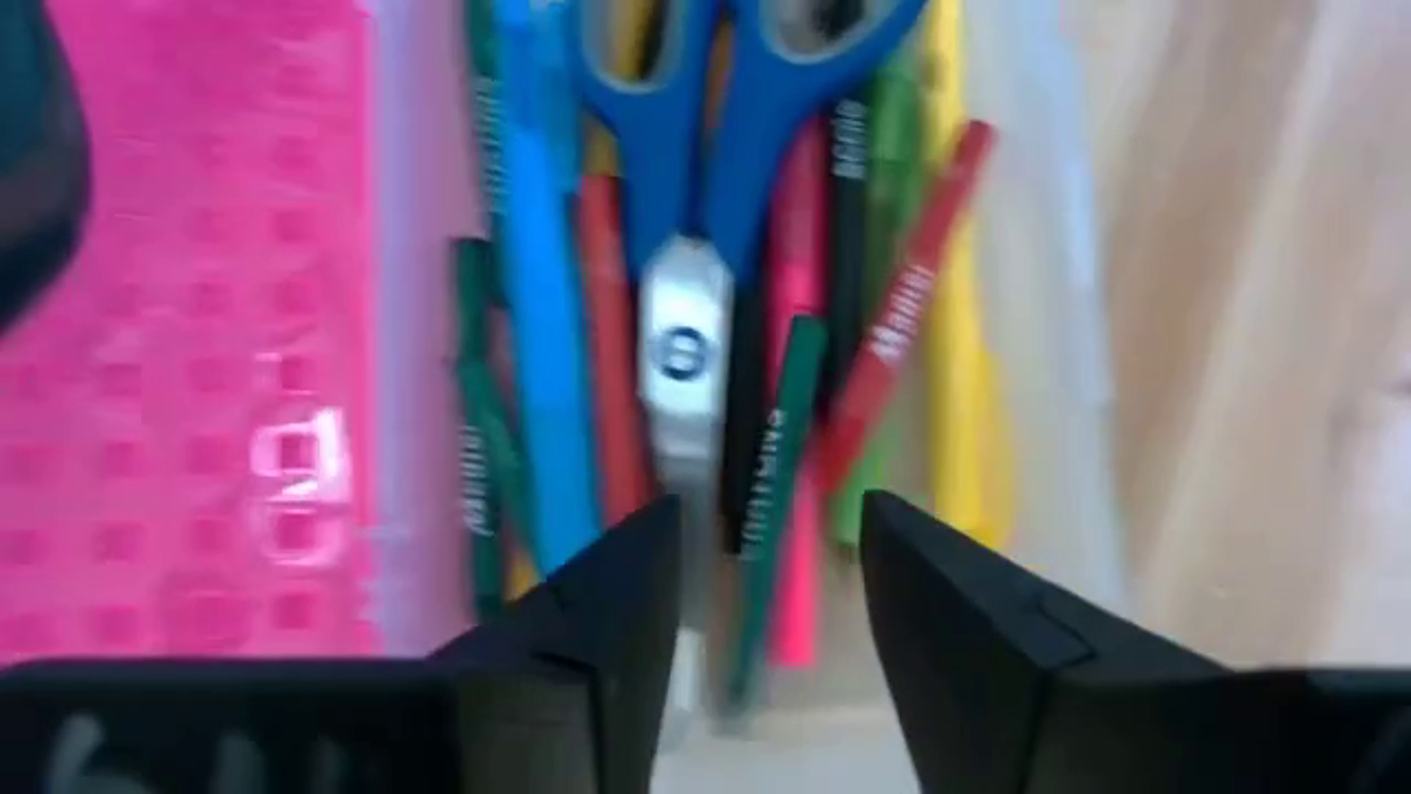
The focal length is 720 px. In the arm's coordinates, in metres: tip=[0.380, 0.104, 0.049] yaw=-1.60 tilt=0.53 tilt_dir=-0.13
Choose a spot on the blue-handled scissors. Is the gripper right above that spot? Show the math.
Blue-handled scissors: pixel (744, 159)
Where the gripper would land: (749, 529)
Error right in the picture ~ -0.002 m
Error up in the picture ~ 0.073 m
Picture right, in the arm's axes = (cos(yaw), sin(yaw)) = (cos(-1.60), sin(-1.60)) = (-0.029, -1.000)
Picture up, in the arm's axes = (-sin(yaw), cos(yaw)) = (1.000, -0.029)
Move = error right * picture right + error up * picture up = -0.002 * (-0.029, -1.000) + 0.073 * (1.000, -0.029) = (0.073, 0.000) m
Goal = tip + move = (0.380, 0.104) + (0.073, 0.000) = (0.453, 0.104) m
Distance to move = sqrt(0.073**2 + 0.000**2) = 0.073 m
Lined up (within 0.02 m)? 0.073 >= 0.02, so no
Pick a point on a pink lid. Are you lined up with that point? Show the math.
Pink lid: pixel (190, 331)
Where the gripper would land: (749, 529)
Error right in the picture ~ -0.121 m
Error up in the picture ~ 0.042 m
Picture right, in the arm's axes = (cos(yaw), sin(yaw)) = (cos(-1.60), sin(-1.60)) = (-0.029, -1.000)
Picture up, in the arm's axes = (-sin(yaw), cos(yaw)) = (1.000, -0.029)
Move = error right * picture right + error up * picture up = -0.121 * (-0.029, -1.000) + 0.042 * (1.000, -0.029) = (0.046, 0.120) m
Goal = tip + move = (0.380, 0.104) + (0.046, 0.120) = (0.426, 0.224) m
Distance to move = sqrt(0.046**2 + 0.120**2) = 0.129 m
Lined up (within 0.02 m)? 0.129 >= 0.02, so no
